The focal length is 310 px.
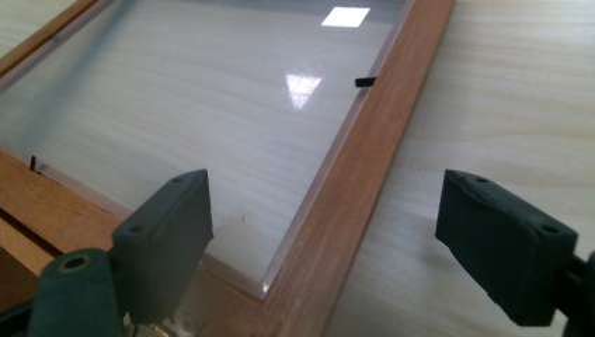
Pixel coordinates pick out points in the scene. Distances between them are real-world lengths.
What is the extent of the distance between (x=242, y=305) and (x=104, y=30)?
0.870ft

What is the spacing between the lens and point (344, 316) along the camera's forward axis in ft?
0.396

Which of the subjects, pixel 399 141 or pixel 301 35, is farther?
pixel 301 35

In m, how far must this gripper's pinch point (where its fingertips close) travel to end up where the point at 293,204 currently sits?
0.035

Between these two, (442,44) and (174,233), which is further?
(442,44)

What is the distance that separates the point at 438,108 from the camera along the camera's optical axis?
0.142 m

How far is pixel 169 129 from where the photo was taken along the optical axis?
0.605 ft

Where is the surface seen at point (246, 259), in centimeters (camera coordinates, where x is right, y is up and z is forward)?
(-2.3, -4.2, 14.0)

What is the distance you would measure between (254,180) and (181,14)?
15.4 centimetres

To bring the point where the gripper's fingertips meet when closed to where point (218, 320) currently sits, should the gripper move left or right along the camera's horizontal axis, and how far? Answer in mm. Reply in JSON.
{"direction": "left", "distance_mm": 30}

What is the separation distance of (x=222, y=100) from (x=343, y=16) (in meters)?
0.088

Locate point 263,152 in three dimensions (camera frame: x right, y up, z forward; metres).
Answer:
(-0.018, 0.008, 0.160)

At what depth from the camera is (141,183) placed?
0.174 meters

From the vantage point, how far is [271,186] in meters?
0.151

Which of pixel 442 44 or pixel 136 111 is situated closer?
pixel 442 44

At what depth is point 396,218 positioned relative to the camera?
12.9 centimetres

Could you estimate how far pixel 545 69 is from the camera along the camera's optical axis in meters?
0.136

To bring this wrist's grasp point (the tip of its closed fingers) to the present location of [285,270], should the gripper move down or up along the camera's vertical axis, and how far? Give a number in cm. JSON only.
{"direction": "down", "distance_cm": 2.2}

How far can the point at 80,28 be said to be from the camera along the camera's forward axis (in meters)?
0.258

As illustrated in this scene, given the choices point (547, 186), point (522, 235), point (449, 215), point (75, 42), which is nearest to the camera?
point (522, 235)

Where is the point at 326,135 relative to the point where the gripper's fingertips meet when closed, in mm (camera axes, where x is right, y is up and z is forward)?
(6, 23, 41)

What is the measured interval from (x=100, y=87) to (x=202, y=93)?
9.0cm

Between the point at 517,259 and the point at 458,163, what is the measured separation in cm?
7.5

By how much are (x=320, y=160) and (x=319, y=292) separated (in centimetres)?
7.7

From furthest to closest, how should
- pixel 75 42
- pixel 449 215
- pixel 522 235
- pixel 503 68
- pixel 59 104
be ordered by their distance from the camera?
pixel 75 42 > pixel 59 104 > pixel 503 68 > pixel 449 215 > pixel 522 235

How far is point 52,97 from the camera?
231mm

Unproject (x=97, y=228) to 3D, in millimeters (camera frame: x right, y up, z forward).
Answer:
(-62, -19, 94)
